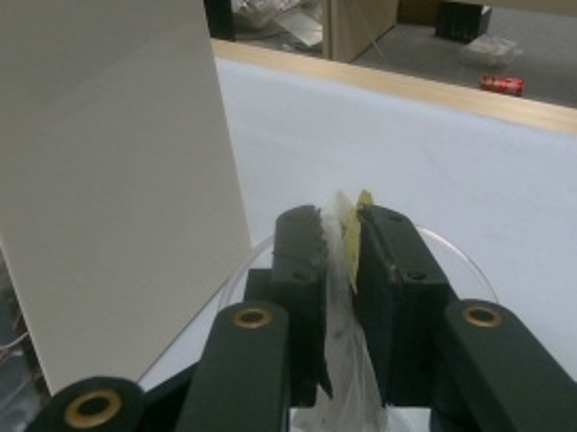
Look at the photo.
Input: What's the distance to the cup @ (459,261) from the camera position? Measure in millimeters.
Output: 241 millimetres or so.
Input: how far away is pixel (571,56) from the camera in this shot
Measure in millimeters.
Output: Somewhere near 1711 millimetres.
Input: depth from camera for pixel (81,291)
Measure in millimeters.
Output: 161 millimetres, roughly.
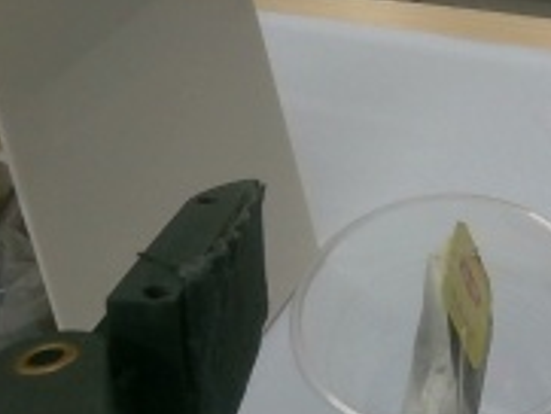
Input: What's the distance to pixel (409,312) from the camera position? Measure in millimeters.
Output: 173 millimetres or so.
Input: how far away is pixel (83,10) from the camera in this shot
Measure in millimeters.
Output: Somewhere near 166 millimetres.
Input: depth from camera for pixel (16,382)
Measure in millimeters.
Output: 66 millimetres, roughly.
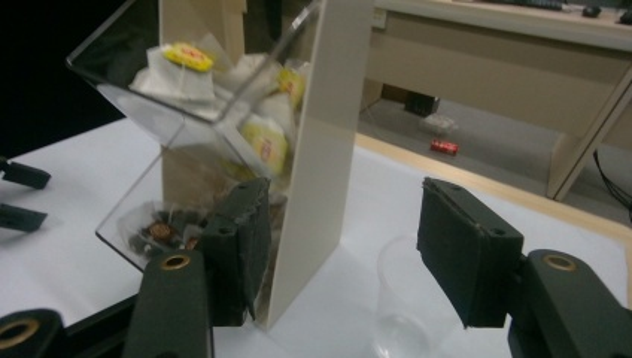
Input: What's the distance to pixel (526,106) from the camera position? Measure in millimeters.
Output: 1364 millimetres or so.
Input: how far away is pixel (172,185) from the camera in this shot
Measure in millimeters.
Output: Somewhere near 291 millimetres.
Input: depth from camera for the tea bags @ (188,55)
Measure in millimeters.
Output: 206 millimetres, roughly.
